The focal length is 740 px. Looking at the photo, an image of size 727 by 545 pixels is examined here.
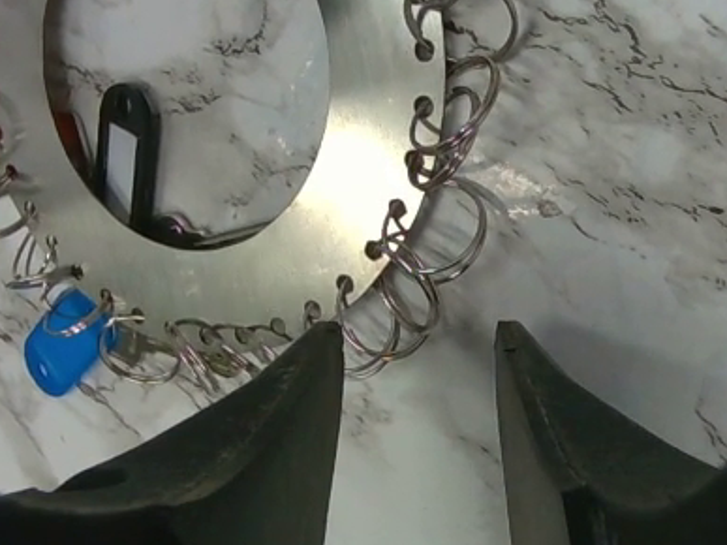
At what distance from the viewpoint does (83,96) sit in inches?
8.19

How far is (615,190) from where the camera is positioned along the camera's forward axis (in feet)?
0.460

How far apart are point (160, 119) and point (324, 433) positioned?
10.5 cm

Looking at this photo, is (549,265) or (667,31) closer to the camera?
(667,31)

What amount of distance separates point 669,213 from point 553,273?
0.027 m

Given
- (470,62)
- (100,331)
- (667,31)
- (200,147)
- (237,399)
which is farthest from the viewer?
(100,331)

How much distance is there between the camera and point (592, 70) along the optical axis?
13.6cm

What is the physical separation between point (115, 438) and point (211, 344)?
0.066 meters

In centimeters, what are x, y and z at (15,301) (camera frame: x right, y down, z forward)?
(-11.0, 0.9, 24.9)

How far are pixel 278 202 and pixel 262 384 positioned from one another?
0.260 feet

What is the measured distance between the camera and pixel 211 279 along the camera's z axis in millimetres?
194

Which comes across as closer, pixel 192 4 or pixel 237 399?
pixel 237 399

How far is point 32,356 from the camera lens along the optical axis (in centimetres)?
24.5

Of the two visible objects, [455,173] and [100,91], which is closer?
[455,173]

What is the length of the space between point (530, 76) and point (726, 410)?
7.7 cm

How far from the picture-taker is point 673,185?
0.440ft

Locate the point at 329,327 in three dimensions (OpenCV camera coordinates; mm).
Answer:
(-6, 10, 143)

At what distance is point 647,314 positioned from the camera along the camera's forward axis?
0.144m

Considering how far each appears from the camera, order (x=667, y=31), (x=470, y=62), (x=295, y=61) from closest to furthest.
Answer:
(x=667, y=31) → (x=470, y=62) → (x=295, y=61)

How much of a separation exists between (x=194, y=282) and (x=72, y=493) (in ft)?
0.415

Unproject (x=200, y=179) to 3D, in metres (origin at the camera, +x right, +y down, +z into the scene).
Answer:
(-0.041, -0.024, 0.195)

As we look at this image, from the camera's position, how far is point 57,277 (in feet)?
0.706

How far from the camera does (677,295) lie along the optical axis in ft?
0.457
